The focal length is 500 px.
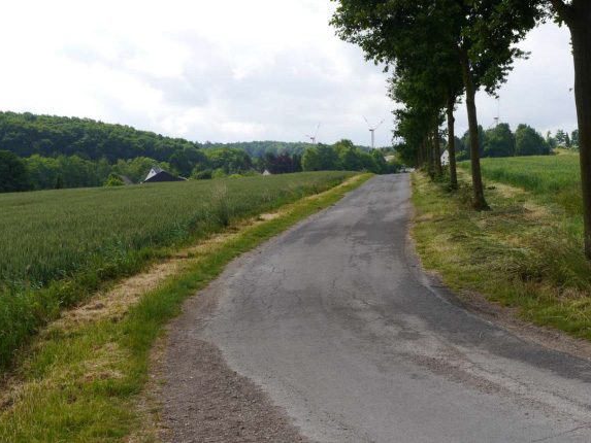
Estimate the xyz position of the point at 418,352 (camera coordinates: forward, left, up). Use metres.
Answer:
(5.79, -1.40, -1.50)

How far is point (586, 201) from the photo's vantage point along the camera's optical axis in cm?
807

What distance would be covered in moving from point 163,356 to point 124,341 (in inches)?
27.7

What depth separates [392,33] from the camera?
16536 millimetres

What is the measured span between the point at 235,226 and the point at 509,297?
37.9 ft

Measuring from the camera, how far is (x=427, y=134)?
156ft

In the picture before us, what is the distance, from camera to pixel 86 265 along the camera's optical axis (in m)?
10.5

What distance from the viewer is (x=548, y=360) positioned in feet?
17.7

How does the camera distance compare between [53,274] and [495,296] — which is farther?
[53,274]

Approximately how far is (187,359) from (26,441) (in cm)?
214

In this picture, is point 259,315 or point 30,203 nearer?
point 259,315

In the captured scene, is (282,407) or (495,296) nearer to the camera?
(282,407)

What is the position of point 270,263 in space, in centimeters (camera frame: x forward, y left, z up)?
(1168, 58, -97)

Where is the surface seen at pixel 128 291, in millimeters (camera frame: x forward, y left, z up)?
(9192, 3086, -1286)

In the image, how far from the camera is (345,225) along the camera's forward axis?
1769 cm

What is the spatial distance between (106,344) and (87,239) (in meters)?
7.31

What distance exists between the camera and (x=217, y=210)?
59.4 ft

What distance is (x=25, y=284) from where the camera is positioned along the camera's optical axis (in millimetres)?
8622

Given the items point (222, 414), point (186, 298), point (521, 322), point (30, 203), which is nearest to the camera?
point (222, 414)

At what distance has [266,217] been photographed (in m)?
20.2

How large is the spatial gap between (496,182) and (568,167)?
25.2ft

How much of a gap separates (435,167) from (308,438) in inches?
1426

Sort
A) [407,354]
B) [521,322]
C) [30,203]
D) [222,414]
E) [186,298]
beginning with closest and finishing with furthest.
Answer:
[222,414] < [407,354] < [521,322] < [186,298] < [30,203]
